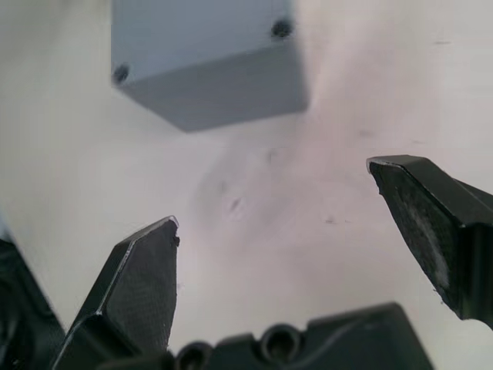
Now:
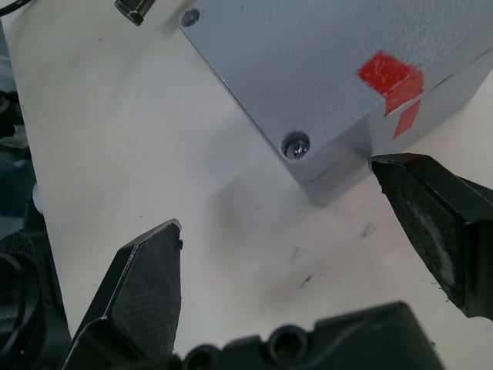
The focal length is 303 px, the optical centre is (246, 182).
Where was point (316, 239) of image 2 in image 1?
[249, 148]
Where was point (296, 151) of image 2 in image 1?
moved
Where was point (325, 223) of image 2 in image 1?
[253, 133]
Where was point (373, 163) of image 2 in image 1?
on the gripper
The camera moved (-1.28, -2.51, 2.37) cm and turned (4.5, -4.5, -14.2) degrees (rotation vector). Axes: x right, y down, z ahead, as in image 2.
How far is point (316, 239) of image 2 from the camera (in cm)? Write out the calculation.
Same point in image 1: (249, 148)
Lens distortion: small
With the camera's turn undone = (249, 148) rotated by (-4.5, 4.5, 14.2) degrees = (278, 176)
Shift in y = 176 − 239 = -63 px
Pixels from centre = 176 − 182 = -6 px
Depth = (focal length × move down − pixels from centre × move ahead) ÷ shift = (303 × (-2.51) − (-6) × 2.37) ÷ (-63) = (-760.53 − (-14.22)) ÷ (-63) = -746.31 ÷ (-63) = 11.8 cm
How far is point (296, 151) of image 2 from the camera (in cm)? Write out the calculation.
Same point in image 1: it moved, so can't triangulate
Estimated depth ≈ 7.3 cm
